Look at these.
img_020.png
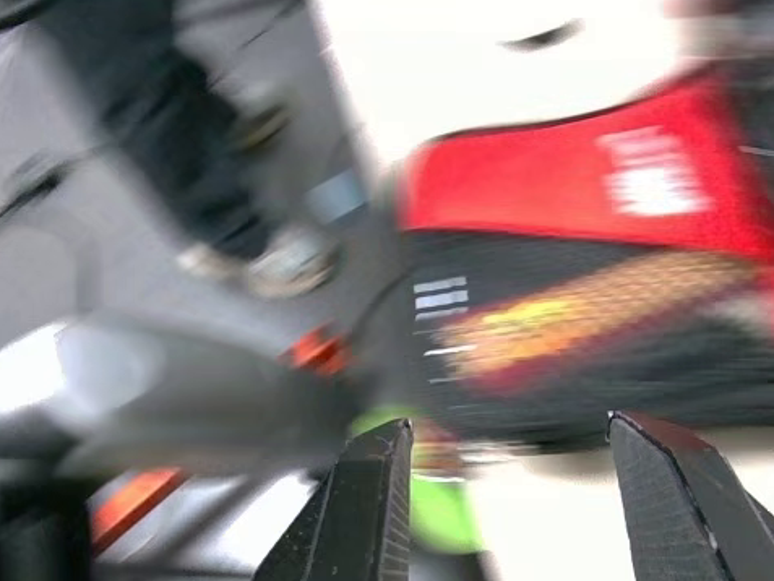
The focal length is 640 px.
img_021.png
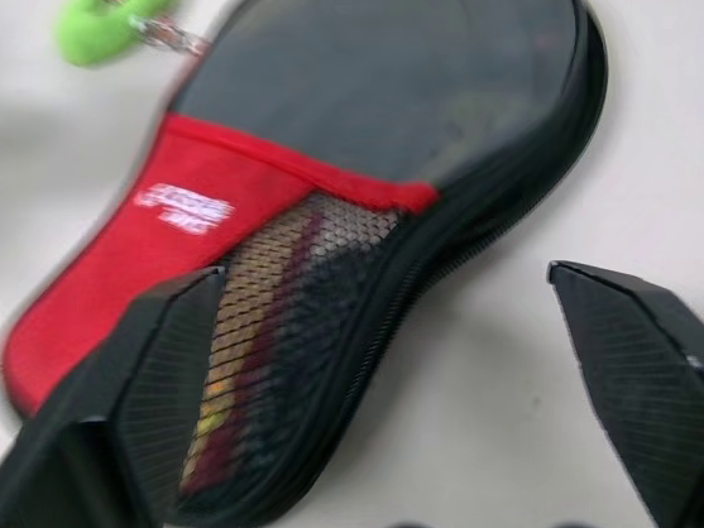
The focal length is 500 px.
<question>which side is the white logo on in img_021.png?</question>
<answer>Left</answer>
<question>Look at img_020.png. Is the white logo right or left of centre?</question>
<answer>Right</answer>
